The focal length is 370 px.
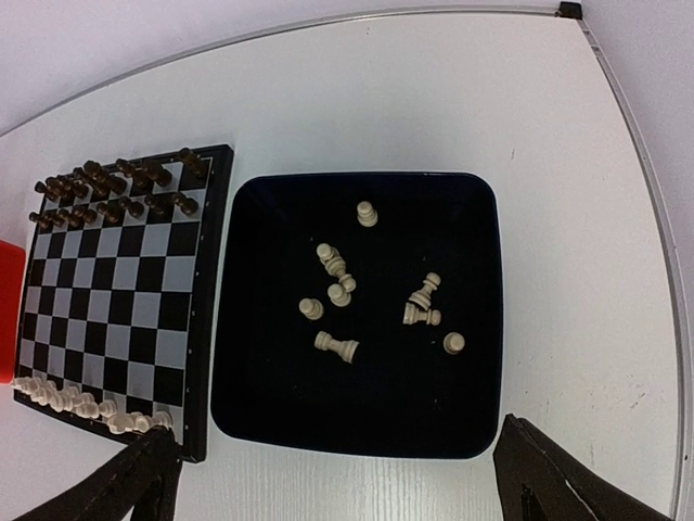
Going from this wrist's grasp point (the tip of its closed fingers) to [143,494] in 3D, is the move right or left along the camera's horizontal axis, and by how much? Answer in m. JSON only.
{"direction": "left", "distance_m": 0.049}

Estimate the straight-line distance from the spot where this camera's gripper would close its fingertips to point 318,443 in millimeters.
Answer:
138

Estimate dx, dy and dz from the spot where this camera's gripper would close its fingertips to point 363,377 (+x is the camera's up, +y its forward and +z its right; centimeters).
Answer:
(-3.4, 17.4, 1.9)

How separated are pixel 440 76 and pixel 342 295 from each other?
9.35 inches

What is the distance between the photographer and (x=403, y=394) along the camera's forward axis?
259 millimetres

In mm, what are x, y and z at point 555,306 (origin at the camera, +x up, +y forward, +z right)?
(-35, 256, 169)

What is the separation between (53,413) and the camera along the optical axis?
0.956 feet

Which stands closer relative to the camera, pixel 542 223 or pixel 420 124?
pixel 542 223

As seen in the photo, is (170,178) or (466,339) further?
(170,178)

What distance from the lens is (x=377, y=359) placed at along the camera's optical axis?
0.269 metres

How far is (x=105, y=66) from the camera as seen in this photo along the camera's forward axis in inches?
16.96

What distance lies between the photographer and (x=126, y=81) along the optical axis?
0.418 meters

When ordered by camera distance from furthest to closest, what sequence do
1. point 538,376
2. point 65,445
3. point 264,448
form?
point 65,445 → point 264,448 → point 538,376

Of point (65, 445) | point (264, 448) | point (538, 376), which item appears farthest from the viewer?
point (65, 445)

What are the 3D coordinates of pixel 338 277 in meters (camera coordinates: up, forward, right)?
(-0.012, 0.279, 0.000)

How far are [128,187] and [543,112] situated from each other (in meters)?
0.420

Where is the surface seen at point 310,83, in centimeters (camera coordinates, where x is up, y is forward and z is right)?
(18.2, 35.1, -2.9)

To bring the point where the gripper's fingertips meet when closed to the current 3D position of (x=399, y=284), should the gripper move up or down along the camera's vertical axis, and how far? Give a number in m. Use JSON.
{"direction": "up", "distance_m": 0.034}

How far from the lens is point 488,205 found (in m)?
0.230

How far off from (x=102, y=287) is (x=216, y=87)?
247 millimetres

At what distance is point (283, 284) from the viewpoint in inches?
11.71

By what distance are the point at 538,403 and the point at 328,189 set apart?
22.7cm

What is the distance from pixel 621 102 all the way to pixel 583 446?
33.7 cm

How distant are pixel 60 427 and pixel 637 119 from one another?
70.0 centimetres

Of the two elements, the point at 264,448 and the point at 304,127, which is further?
the point at 304,127

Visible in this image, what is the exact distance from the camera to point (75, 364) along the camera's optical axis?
30.0 cm

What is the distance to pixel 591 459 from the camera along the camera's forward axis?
0.217 meters
